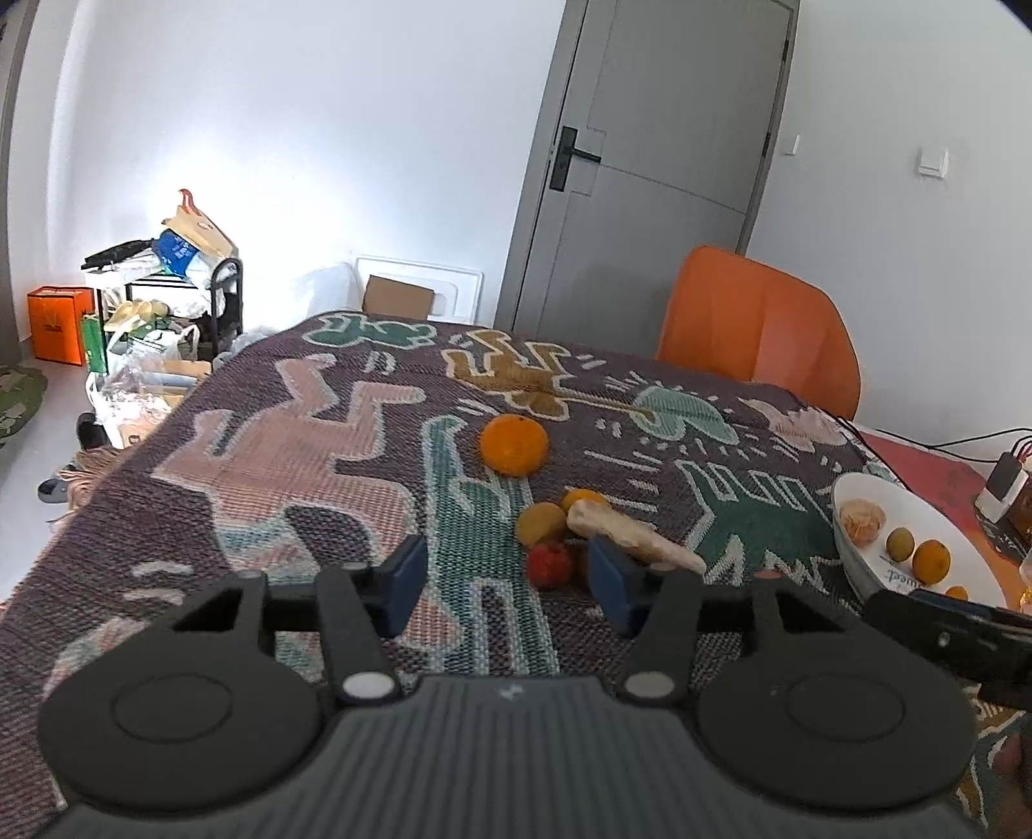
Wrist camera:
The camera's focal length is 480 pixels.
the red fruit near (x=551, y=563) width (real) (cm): 2
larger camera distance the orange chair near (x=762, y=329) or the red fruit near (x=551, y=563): orange chair
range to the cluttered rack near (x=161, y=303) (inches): 55
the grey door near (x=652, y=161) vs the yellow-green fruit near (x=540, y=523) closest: yellow-green fruit
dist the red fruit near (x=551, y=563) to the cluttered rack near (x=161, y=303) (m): 1.84
